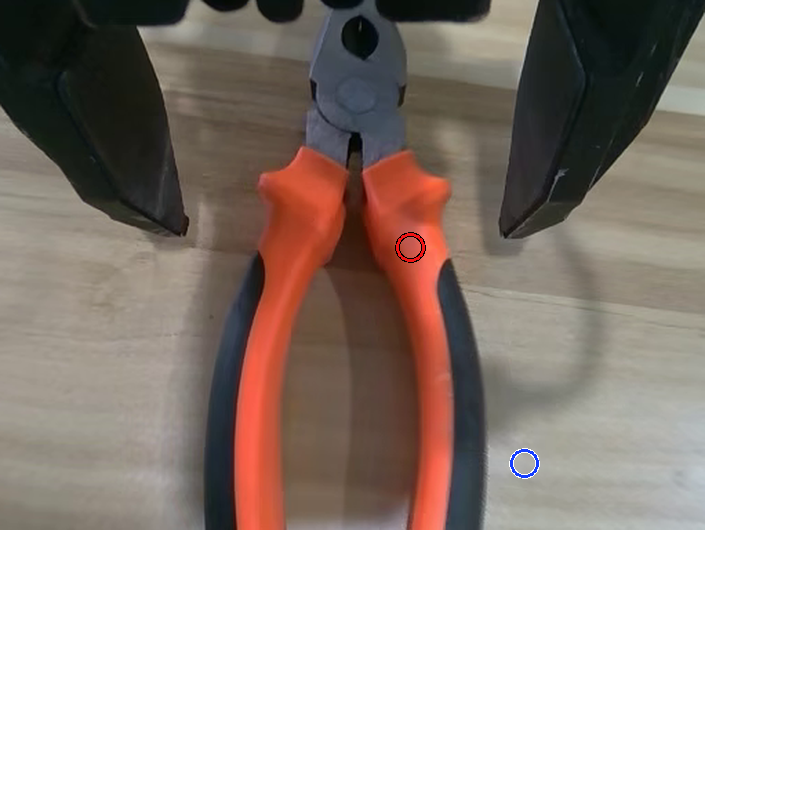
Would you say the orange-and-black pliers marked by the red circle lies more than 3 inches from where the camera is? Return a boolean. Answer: true
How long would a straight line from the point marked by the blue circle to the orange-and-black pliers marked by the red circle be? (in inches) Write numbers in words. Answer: two inches
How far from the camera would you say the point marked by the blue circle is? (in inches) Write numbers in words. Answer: five inches
